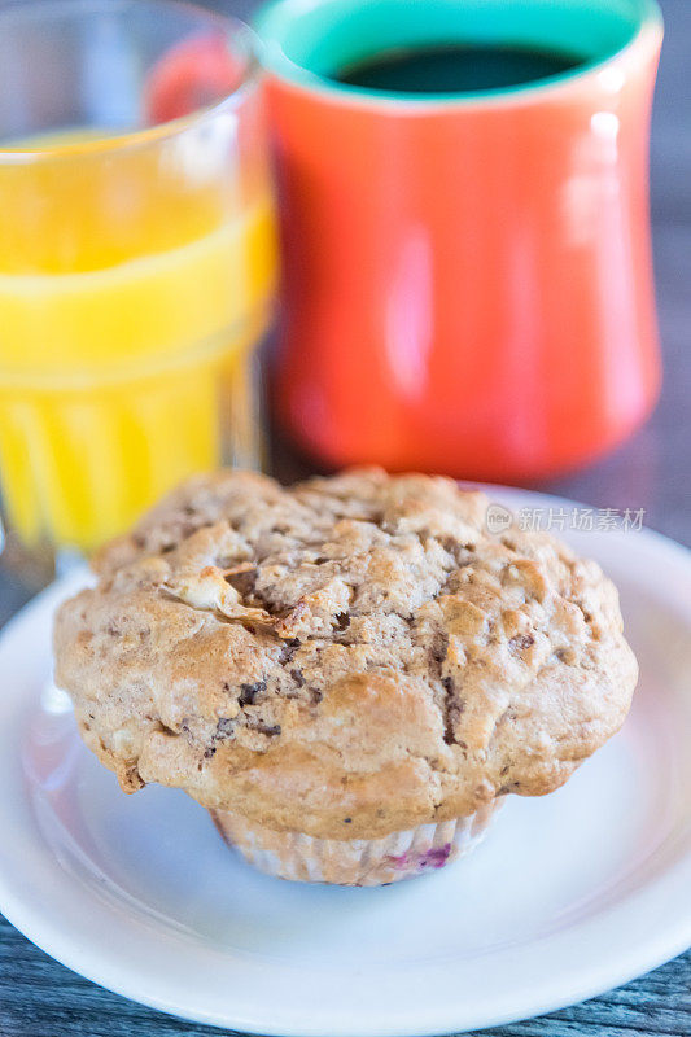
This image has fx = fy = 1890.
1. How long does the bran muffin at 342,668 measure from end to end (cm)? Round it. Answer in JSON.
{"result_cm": 11}
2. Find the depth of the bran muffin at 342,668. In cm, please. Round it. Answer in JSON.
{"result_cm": 34}
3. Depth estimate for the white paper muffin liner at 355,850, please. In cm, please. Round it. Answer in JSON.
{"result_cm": 34}
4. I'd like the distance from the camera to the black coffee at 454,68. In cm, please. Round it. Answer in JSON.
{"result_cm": 46}
